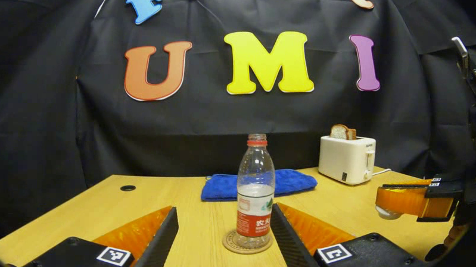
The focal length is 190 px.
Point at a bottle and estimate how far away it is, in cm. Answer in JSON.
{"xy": [255, 170], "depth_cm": 24.7}
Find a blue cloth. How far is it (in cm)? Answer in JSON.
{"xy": [292, 182], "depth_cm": 49.7}
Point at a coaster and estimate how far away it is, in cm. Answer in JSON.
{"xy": [231, 246], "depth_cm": 25.7}
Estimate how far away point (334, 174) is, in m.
0.537
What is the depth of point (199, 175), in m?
0.678
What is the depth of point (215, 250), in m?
0.249
